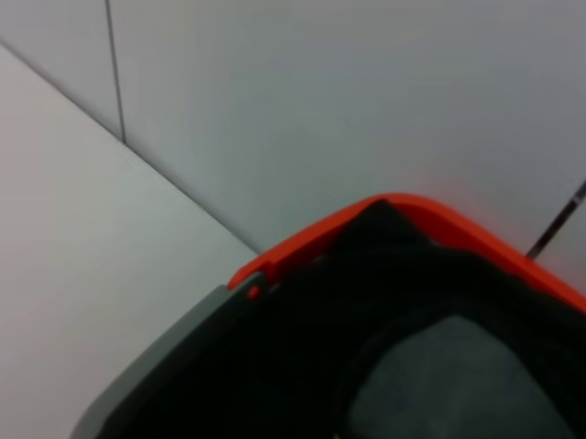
### Of the two, the spot at <410, 49> and the spot at <90, 99>, which one is farther back? Format: JSON
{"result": "spot at <90, 99>"}

### Who's closer to the camera, the spot at <54, 144> or the spot at <542, 24>? Format: JSON
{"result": "spot at <542, 24>"}

### How far into the scene is the spot at <266, 179>, counting from the camera? Use cm. Format: JSON
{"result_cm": 48.8}

### How long would a straight line from the spot at <158, 100> to the spot at <481, 244> be? Use cm. Format: JSON
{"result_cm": 32.9}

### Give me the depth of the spot at <481, 244>. Use cm. Format: JSON
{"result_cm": 35.9}

### Could you estimate how far the spot at <158, 100> is from the camera? Use cm. Format: JSON
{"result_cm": 53.2}

### distance from the spot at <54, 144> to the spot at <266, 179>? Use cm. Format: JSON
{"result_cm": 26.8}

